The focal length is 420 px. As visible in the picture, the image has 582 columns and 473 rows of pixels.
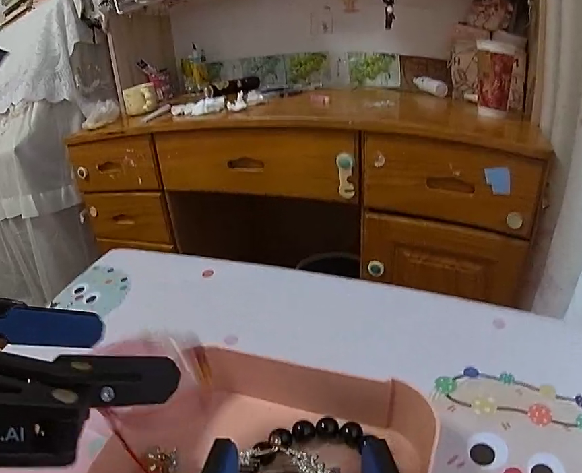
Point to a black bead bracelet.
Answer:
(325,428)

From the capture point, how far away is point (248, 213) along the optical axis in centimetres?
128.5

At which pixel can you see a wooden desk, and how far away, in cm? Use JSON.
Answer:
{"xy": [318, 168], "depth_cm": 80.8}

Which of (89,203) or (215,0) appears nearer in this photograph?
(89,203)

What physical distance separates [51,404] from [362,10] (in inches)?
50.53

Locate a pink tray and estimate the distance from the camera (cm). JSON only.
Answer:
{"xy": [406, 411], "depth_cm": 22.3}

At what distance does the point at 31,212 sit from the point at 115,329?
0.979 m

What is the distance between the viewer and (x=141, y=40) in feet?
4.016

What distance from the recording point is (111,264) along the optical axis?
1.571 ft

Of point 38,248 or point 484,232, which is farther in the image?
point 38,248

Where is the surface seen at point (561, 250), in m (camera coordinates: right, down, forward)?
(0.397, -0.003, 0.518)

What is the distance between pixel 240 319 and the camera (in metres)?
0.360

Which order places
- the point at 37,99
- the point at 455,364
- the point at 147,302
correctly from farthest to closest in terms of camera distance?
the point at 37,99 > the point at 147,302 > the point at 455,364

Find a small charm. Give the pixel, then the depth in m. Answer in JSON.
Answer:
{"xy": [162, 459], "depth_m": 0.222}

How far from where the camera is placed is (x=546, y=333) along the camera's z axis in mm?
311

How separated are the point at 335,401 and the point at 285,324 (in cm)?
11.3

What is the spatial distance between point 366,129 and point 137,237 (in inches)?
28.00

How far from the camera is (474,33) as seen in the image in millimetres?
922

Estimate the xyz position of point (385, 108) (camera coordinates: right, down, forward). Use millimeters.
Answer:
(195, -280, 837)

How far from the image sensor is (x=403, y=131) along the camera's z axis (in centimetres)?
70.3

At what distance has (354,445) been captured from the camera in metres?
0.226
